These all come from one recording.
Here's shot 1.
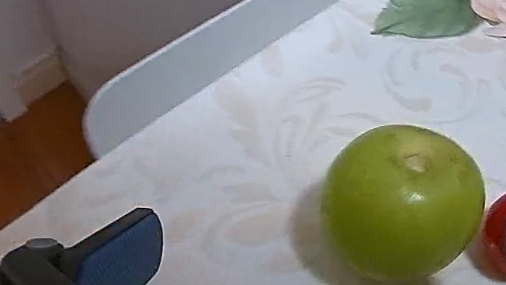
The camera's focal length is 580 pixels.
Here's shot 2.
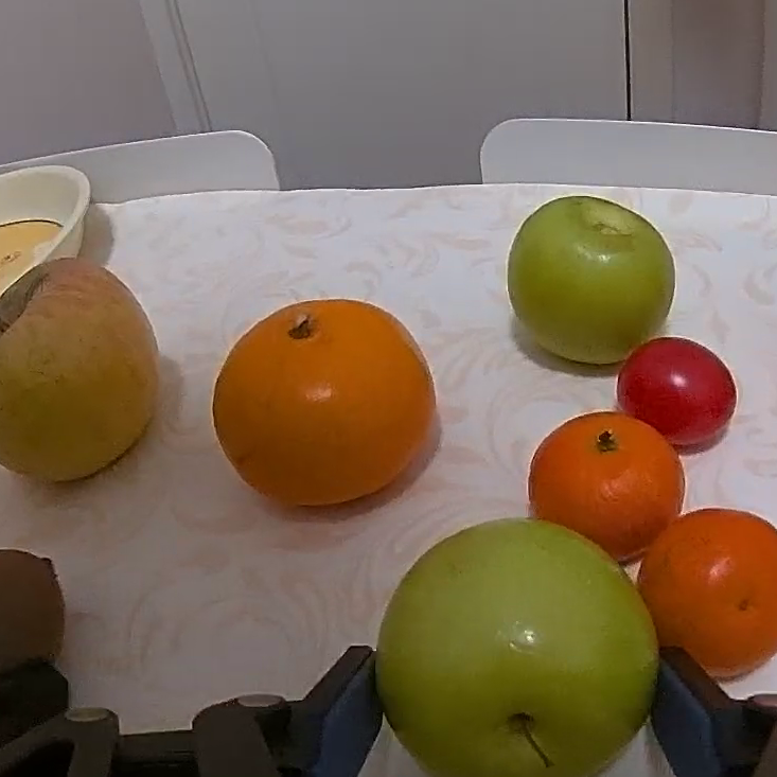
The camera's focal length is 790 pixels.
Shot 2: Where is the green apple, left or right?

right

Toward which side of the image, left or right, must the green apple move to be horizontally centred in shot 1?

left

